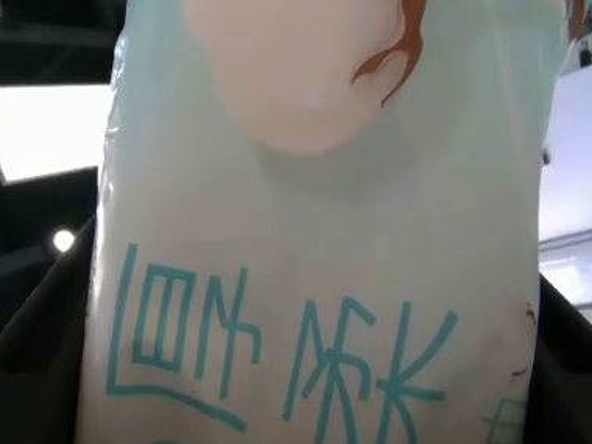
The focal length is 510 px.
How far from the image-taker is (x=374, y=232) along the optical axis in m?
0.082

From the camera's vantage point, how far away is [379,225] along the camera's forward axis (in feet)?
0.269

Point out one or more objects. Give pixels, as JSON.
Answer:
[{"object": "white pack", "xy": [329, 273]}]

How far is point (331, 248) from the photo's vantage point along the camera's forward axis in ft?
0.268

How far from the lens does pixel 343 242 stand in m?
0.082

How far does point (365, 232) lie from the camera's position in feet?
0.268
